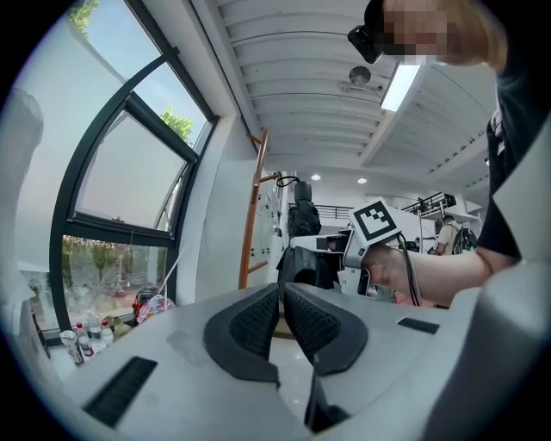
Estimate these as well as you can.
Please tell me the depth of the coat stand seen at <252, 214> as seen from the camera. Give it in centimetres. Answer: 52 cm.
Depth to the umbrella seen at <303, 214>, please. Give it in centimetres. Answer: 26 cm.
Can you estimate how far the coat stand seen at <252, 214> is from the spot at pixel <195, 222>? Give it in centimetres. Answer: 79 cm.
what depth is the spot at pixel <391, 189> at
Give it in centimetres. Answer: 412 cm.
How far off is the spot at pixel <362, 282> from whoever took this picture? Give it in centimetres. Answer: 18 cm.
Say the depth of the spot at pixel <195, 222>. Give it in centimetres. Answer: 101 cm.
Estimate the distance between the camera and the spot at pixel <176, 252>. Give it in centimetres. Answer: 96 cm.
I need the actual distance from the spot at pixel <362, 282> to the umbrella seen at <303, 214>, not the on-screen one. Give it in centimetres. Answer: 16 cm.
